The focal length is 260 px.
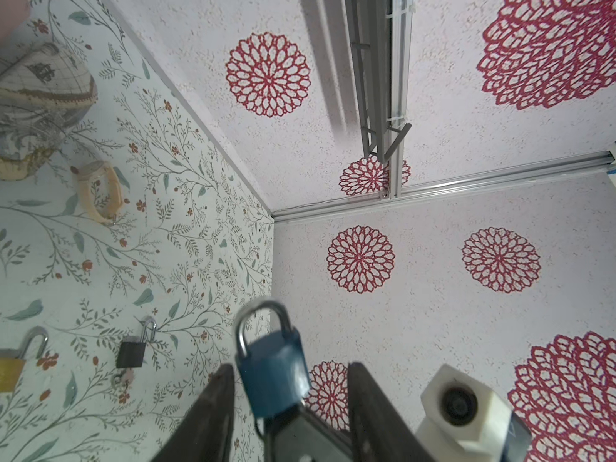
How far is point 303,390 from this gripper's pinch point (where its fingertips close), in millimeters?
14

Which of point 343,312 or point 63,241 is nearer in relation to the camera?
point 63,241

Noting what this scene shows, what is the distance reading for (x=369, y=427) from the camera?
0.07 meters

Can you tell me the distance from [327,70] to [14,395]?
0.61 meters

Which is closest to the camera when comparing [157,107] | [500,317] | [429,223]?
[157,107]

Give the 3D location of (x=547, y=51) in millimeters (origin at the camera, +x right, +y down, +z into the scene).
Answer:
(425, -299, 481)

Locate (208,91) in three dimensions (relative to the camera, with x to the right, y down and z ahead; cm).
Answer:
(-21.4, -27.9, 53.8)

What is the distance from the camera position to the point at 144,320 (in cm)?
35.5

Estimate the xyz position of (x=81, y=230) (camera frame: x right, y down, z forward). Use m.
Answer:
(-0.265, -0.001, 0.289)

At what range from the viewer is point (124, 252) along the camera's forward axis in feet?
1.11

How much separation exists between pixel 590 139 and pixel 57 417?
110.0 centimetres

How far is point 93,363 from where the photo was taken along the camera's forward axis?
284 mm

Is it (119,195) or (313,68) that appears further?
(313,68)

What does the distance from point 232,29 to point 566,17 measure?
0.55 m

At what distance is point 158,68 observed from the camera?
1.520 feet

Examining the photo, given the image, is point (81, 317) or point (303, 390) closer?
point (303, 390)

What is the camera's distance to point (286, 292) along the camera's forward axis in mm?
849

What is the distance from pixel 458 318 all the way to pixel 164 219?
2.341 ft

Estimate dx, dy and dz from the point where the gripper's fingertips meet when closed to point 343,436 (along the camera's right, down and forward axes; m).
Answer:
(0.024, 0.046, 0.036)

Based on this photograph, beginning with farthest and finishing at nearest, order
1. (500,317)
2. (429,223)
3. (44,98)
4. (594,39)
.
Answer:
(429,223) > (500,317) > (594,39) > (44,98)

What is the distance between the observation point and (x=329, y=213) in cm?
89.9

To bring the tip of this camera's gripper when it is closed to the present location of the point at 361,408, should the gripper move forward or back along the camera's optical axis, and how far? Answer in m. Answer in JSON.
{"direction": "back", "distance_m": 0.017}

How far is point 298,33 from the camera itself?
0.45m

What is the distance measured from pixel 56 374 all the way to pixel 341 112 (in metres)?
0.62

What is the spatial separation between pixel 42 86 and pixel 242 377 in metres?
0.33

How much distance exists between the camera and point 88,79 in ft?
0.94

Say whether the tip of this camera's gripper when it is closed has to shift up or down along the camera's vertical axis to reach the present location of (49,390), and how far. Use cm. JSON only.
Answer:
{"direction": "down", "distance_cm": 9.8}
